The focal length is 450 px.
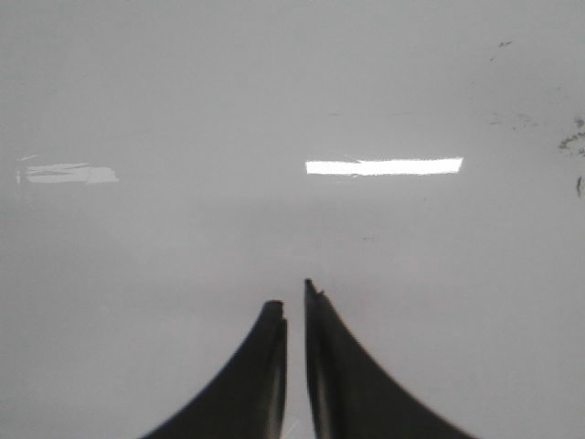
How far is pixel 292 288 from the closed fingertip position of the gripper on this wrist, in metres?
0.250

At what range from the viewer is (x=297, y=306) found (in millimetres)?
365

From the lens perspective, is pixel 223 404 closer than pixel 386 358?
Yes

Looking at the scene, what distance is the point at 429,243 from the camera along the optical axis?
34.9cm

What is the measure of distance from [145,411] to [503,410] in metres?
0.290

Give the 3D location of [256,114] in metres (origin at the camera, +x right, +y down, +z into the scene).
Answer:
(-0.027, -0.075, 0.360)

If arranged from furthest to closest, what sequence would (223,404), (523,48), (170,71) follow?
(170,71), (523,48), (223,404)

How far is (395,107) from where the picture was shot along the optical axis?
0.346 meters

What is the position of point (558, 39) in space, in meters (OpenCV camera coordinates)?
(0.195, -0.123, 0.329)

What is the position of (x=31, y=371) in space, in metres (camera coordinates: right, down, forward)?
(-0.226, 0.143, 0.398)

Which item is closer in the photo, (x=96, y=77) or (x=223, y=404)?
(x=223, y=404)

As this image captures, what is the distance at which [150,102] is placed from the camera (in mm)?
370

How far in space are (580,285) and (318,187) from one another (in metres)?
0.208

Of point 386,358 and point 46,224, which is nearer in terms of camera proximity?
point 386,358

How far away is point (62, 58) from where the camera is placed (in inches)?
14.83

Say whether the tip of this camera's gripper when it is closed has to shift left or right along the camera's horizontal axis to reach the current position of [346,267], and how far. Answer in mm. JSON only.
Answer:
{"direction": "right", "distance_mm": 43}

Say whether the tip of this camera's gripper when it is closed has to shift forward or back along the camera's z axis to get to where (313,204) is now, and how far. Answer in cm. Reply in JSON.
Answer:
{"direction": "forward", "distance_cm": 24.2}

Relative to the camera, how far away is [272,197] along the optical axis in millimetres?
363

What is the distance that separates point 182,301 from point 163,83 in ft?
0.589

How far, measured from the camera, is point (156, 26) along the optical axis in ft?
1.196

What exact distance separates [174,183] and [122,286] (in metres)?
0.099

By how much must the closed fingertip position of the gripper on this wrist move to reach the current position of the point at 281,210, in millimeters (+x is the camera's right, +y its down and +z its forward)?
(-9, -30, 246)

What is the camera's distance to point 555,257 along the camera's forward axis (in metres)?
0.339

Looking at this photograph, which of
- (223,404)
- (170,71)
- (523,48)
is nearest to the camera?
(223,404)

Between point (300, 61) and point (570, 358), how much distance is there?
0.305 m

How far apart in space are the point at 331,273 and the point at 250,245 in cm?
6.9

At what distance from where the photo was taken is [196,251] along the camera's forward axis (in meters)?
0.373
